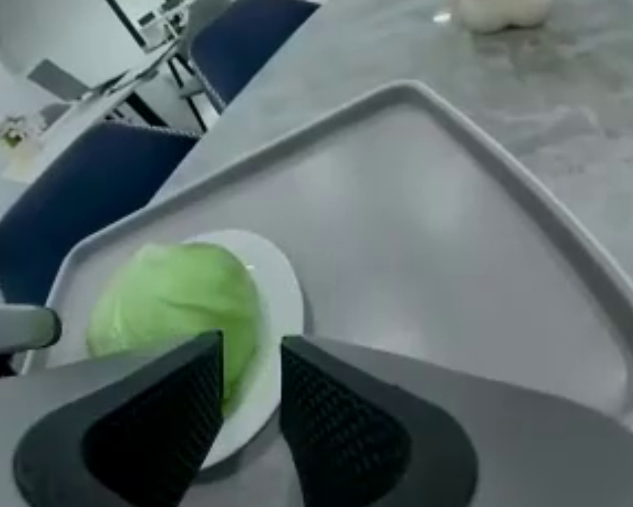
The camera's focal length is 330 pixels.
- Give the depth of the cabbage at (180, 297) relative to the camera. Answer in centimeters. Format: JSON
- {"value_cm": 14.7}
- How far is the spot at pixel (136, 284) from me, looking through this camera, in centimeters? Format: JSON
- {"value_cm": 14.8}
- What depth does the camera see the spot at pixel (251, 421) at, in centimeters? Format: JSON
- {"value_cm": 16.4}
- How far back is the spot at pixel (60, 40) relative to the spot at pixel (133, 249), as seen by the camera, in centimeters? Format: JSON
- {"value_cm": 309.6}
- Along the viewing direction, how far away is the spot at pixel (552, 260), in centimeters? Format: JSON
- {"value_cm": 15.3}
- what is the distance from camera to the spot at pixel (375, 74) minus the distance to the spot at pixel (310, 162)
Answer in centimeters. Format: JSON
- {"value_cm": 6.9}
